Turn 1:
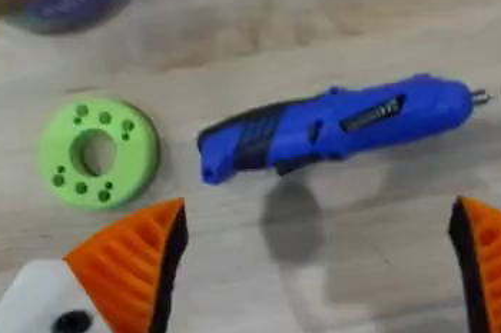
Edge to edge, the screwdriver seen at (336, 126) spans 5 cm.
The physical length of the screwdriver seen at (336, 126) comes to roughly 20 cm.
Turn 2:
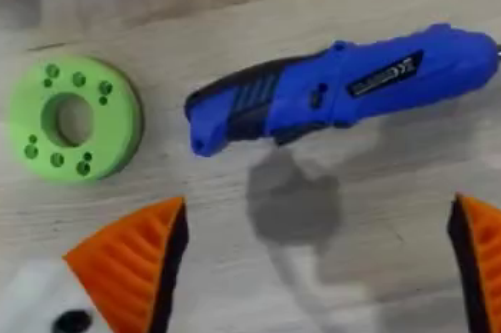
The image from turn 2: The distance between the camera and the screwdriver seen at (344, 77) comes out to 30 cm.
